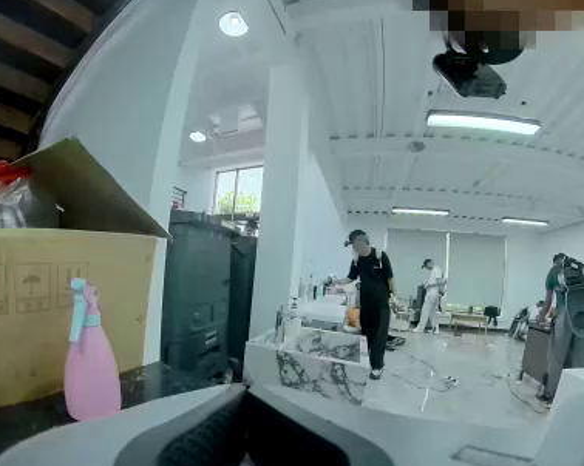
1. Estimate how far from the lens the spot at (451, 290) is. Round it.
That's 499 centimeters.
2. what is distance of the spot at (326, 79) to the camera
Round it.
Approximately 206 centimeters.
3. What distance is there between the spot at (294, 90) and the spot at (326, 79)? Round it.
I'd say 75 centimeters.
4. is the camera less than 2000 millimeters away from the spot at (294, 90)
yep
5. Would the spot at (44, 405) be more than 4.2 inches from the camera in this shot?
yep
